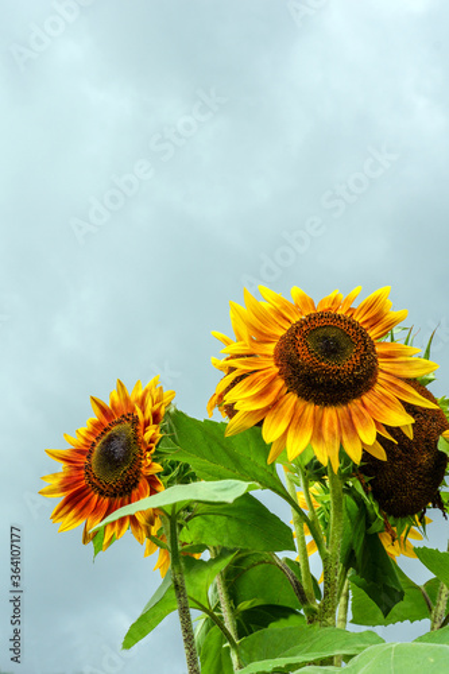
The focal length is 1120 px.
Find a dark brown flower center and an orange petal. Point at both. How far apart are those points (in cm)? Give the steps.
Dark brown flower center: at (326, 359), depth ≈ 96.5 cm
Orange petal: at (349, 436), depth ≈ 93.9 cm
Gap in the image plane ≈ 6.6 cm
Depth gap = 96.5 - 93.9 = 2.6 cm
Total distance = √(gap in the image plane² + depth gap²) = √(6.6² + 2.6²) = 7.1 cm
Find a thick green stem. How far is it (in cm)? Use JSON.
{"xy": [332, 552], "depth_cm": 96.7}
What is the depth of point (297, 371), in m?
0.961
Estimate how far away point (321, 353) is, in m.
0.967
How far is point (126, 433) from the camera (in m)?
1.010
